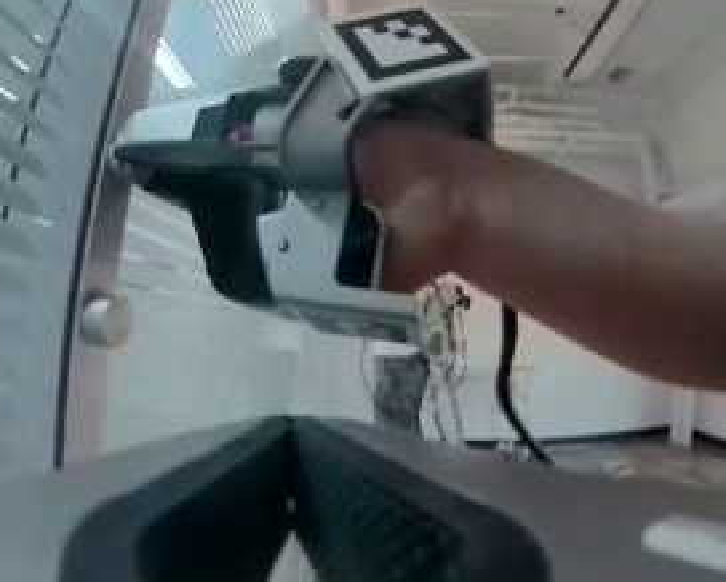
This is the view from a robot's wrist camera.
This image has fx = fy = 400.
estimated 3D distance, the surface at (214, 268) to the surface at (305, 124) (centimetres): 9.6
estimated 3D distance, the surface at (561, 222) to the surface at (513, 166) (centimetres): 2.9
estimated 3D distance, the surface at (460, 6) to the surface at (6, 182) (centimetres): 330.0
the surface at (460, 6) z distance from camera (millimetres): 2576
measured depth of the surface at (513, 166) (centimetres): 15.4
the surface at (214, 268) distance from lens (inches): 8.0
